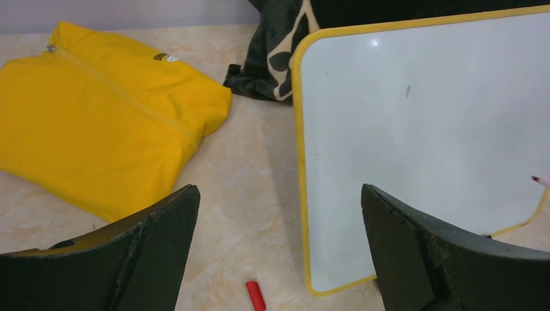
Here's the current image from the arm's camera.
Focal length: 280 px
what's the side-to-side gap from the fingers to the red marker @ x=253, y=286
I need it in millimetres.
31 millimetres to the left

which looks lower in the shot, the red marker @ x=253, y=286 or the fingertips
the red marker @ x=253, y=286

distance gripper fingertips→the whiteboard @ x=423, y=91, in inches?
around 6.9 inches

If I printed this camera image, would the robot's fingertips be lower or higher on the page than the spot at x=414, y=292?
higher

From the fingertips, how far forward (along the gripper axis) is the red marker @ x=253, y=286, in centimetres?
around 1.3 centimetres

